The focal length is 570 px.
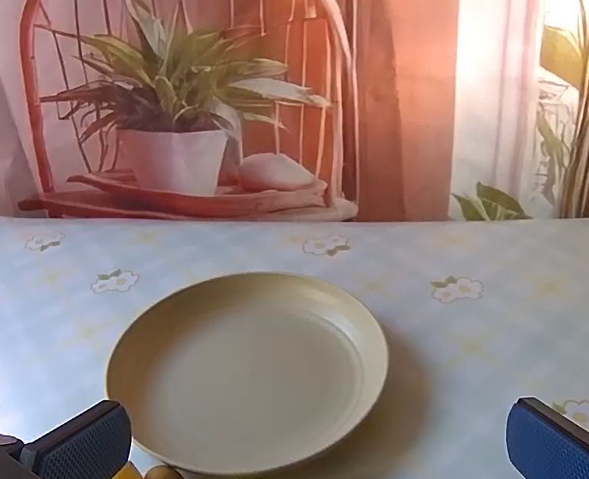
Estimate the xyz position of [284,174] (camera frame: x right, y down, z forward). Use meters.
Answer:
(-0.012, -0.075, 0.671)

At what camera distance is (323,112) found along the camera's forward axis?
2.060 ft

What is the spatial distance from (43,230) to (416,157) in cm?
43.4

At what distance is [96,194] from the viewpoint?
2.419 ft

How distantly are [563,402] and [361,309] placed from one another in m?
0.161

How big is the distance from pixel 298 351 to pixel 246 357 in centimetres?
3.8

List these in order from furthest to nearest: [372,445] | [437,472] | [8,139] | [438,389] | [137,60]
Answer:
[8,139]
[137,60]
[438,389]
[372,445]
[437,472]

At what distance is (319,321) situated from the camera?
1.436ft

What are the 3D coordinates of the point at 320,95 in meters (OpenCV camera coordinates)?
(0.027, -0.157, 0.617)

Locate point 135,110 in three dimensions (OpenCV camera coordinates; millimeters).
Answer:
(-188, -153, 659)

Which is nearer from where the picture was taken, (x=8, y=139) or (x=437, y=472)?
(x=437, y=472)

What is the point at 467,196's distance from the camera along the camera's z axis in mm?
669

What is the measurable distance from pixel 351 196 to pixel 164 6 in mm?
307

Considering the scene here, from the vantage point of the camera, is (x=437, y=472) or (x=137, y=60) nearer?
(x=437, y=472)

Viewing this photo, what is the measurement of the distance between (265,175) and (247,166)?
2.3 cm

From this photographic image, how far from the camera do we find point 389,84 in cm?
60.5

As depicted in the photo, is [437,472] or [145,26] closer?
[437,472]

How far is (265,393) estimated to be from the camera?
0.387 meters

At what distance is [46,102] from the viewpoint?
66.9 centimetres

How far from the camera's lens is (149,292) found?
50.6 cm

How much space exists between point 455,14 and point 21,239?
0.532 m

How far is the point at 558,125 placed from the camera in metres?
0.598

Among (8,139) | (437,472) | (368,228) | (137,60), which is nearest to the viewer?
(437,472)
